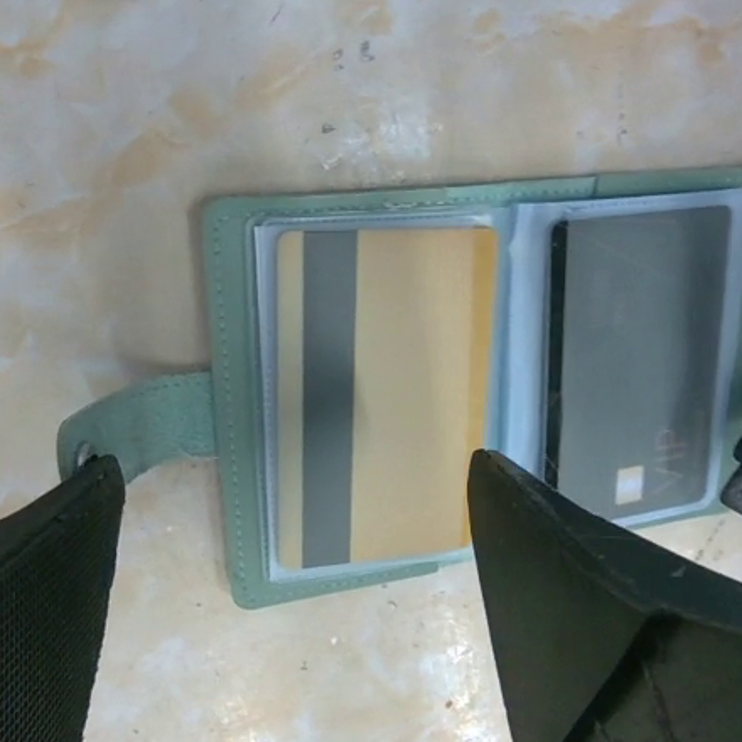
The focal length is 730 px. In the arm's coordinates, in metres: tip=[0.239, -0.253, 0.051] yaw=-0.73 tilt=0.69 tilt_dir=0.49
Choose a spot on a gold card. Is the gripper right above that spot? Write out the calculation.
Gold card: at (417, 392)
Where the gripper would land: (263, 422)
Offset right in the picture ~ 0.039 m
Offset up in the picture ~ 0.007 m
Picture right, in the arm's axes = (cos(yaw), sin(yaw)) = (cos(-0.73), sin(-0.73)) = (0.745, -0.667)
Picture up, in the arm's axes = (-sin(yaw), cos(yaw)) = (0.667, 0.745)
Move = offset right * picture right + offset up * picture up = 0.039 * (0.745, -0.667) + 0.007 * (0.667, 0.745) = (0.034, -0.021) m
Goal = tip + move = (0.239, -0.253) + (0.034, -0.021) = (0.273, -0.274) m
Distance to move = sqrt(0.034**2 + (-0.021)**2) = 0.040 m
Lined up (within 0.02 m)? 0.040 >= 0.02, so no
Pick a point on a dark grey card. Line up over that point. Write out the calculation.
Dark grey card: at (636, 358)
Where the gripper would land: (263, 422)
Offset right in the picture ~ 0.105 m
Offset up in the picture ~ 0.012 m
Picture right, in the arm's axes = (cos(yaw), sin(yaw)) = (cos(-0.73), sin(-0.73)) = (0.745, -0.667)
Picture up, in the arm's axes = (-sin(yaw), cos(yaw)) = (0.667, 0.745)
Move = offset right * picture right + offset up * picture up = 0.105 * (0.745, -0.667) + 0.012 * (0.667, 0.745) = (0.086, -0.061) m
Goal = tip + move = (0.239, -0.253) + (0.086, -0.061) = (0.325, -0.314) m
Distance to move = sqrt(0.086**2 + (-0.061)**2) = 0.105 m
Already lined up (within 0.02 m)? 0.105 >= 0.02, so no
